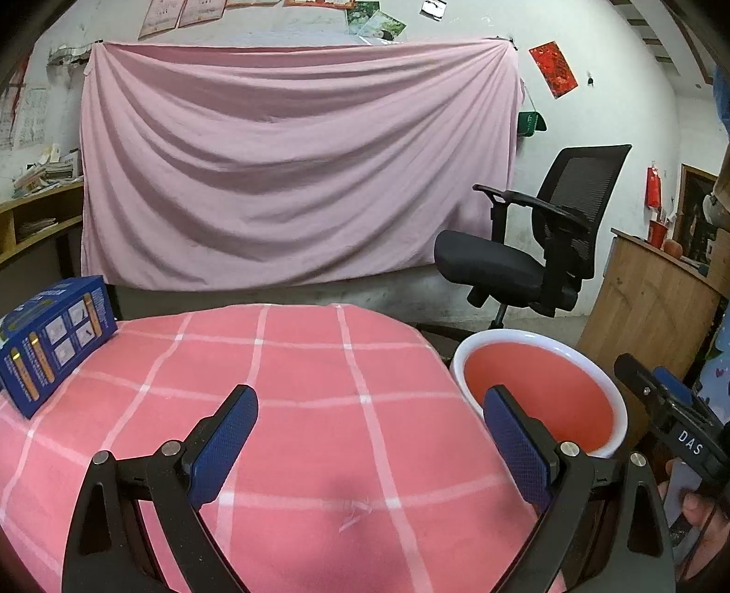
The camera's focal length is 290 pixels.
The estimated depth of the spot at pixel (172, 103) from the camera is 68 cm.
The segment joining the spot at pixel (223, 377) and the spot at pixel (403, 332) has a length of 23 cm.
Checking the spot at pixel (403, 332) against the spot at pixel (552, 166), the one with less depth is the spot at pixel (403, 332).
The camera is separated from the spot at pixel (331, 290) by 122 cm.
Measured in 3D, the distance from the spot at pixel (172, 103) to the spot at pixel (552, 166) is 144 cm.
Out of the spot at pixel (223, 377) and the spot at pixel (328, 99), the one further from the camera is the spot at pixel (328, 99).
